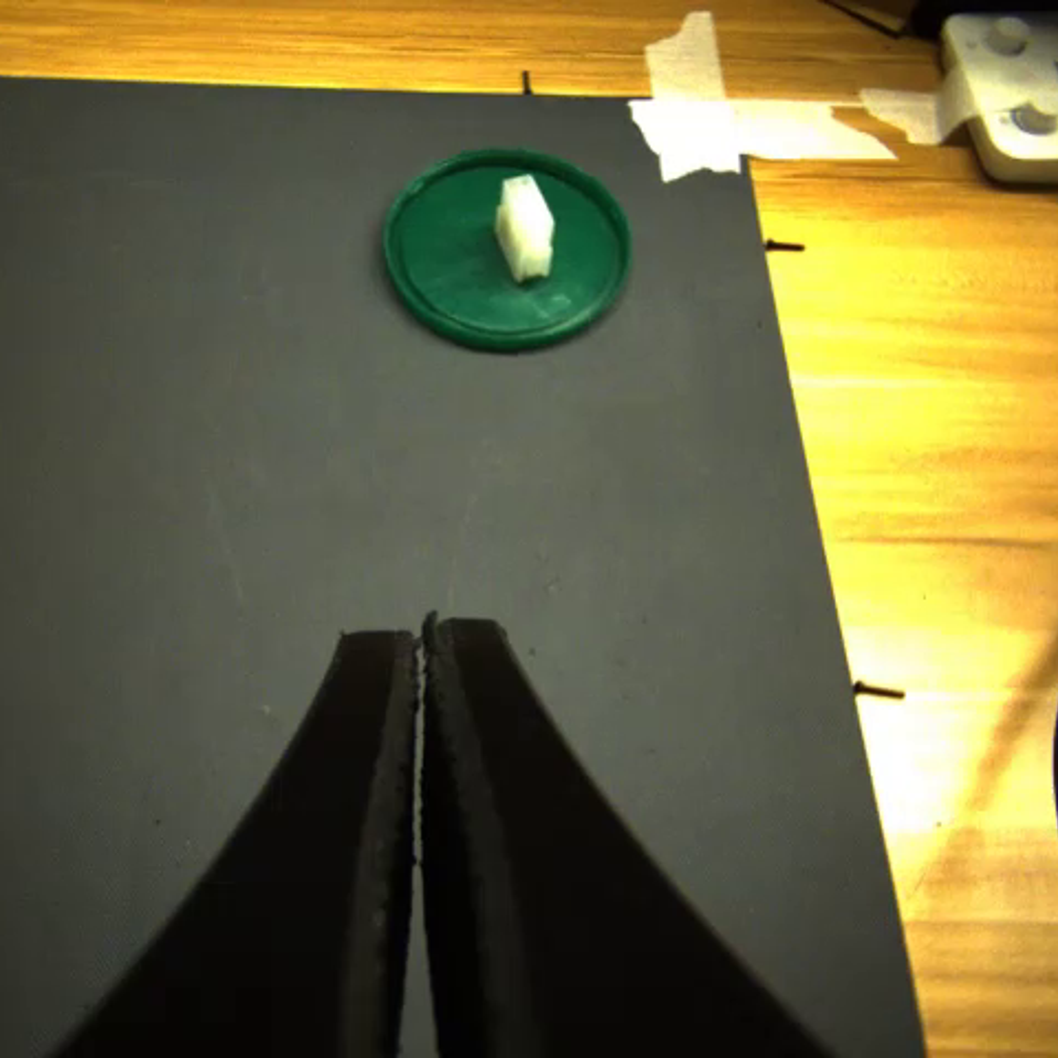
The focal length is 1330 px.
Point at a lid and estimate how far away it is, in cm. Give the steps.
Location: (446, 250)
Edge pixels: (384, 250), (629, 250)
Span in pixels = 629 - 384 = 245 px
Physical span ≈ 7.4 cm
Distance from the camera = focal length * physical span / span in pixels = 1330 * 7.4 / 245 = 40.2 cm
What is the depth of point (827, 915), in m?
0.318
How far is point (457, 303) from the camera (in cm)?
39.0
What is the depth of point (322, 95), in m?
0.424
